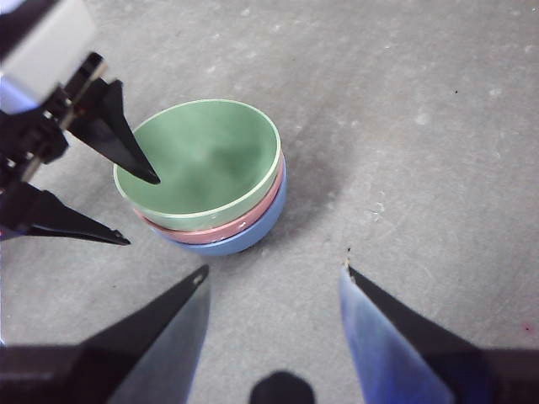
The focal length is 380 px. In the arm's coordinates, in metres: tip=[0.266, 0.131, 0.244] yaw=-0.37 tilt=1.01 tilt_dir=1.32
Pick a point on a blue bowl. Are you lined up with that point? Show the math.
Blue bowl: at (246, 239)
Spot straight below the gripper: (321, 392)
Offset right in the picture ≈ -0.057 m
Offset up in the picture ≈ 0.117 m
Picture right, in the arm's axes = (cos(yaw), sin(yaw)) = (cos(-0.37), sin(-0.37)) = (0.932, -0.362)
Picture up, in the arm's axes = (-sin(yaw), cos(yaw)) = (0.362, 0.932)
Move = offset right × picture right + offset up × picture up = -0.057 × (0.932, -0.362) + 0.117 × (0.362, 0.932) = (-0.011, 0.130) m
Goal = tip + move = (0.266, 0.131) + (-0.011, 0.130) = (0.255, 0.261) m
Length of the move = √((-0.011)² + 0.130²) = 0.130 m
Lined up (within 0.02 m)? 0.130 ≥ 0.02, so no
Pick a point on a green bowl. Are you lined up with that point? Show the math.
Green bowl: at (212, 151)
Spot straight below the gripper: (321, 392)
Offset right in the picture ≈ -0.099 m
Offset up in the picture ≈ 0.228 m
Picture right, in the arm's axes = (cos(yaw), sin(yaw)) = (cos(-0.37), sin(-0.37)) = (0.932, -0.362)
Picture up, in the arm's axes = (-sin(yaw), cos(yaw)) = (0.362, 0.932)
Move = offset right × picture right + offset up × picture up = -0.099 × (0.932, -0.362) + 0.228 × (0.362, 0.932) = (-0.010, 0.248) m
Goal = tip + move = (0.266, 0.131) + (-0.010, 0.248) = (0.256, 0.379) m
Length of the move = √((-0.010)² + 0.248²) = 0.248 m
Lined up (within 0.02 m)? 0.248 ≥ 0.02, so no
